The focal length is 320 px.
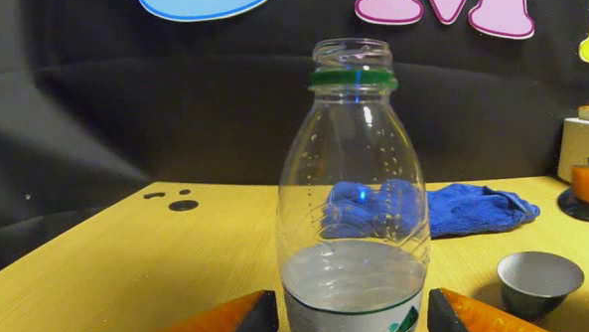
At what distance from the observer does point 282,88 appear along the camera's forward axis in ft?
1.685

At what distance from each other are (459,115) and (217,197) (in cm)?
47.2

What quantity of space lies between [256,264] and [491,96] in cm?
50.8

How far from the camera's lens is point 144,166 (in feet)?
2.005

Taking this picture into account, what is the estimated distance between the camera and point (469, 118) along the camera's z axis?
0.521 meters

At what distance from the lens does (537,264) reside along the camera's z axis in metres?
0.206

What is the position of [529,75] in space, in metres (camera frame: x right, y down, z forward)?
(0.440, -0.196, 0.468)

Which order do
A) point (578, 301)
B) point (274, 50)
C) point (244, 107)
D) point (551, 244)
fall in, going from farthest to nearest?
1. point (244, 107)
2. point (274, 50)
3. point (551, 244)
4. point (578, 301)

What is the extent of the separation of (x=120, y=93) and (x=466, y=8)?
64.3 centimetres

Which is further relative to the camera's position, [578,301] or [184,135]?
[184,135]

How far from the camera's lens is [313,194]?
0.105 metres

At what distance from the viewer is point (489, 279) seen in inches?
10.55

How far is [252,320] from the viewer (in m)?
0.123

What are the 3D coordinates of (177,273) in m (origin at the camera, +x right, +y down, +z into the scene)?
(-0.137, 0.137, 0.330)

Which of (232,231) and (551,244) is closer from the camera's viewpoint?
(551,244)

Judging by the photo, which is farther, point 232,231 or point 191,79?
point 191,79

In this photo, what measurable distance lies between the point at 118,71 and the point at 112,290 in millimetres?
431

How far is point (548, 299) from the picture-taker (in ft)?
0.538

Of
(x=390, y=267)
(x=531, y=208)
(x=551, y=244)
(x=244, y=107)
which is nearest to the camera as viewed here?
(x=390, y=267)

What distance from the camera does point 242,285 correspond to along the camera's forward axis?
1.018 feet

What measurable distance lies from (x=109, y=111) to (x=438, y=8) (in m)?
0.632

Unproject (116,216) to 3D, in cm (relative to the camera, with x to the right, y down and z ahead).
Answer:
(-31.3, 10.0, 49.0)

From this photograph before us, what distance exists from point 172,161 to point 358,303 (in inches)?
22.61
